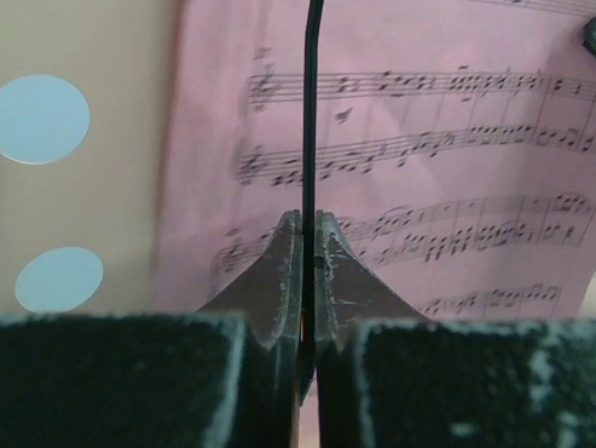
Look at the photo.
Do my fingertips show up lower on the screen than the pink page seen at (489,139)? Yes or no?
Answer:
Yes.
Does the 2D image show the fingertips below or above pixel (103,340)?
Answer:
Above.
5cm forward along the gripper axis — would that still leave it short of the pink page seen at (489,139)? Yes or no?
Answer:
Yes.
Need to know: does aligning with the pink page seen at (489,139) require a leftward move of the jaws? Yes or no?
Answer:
No.
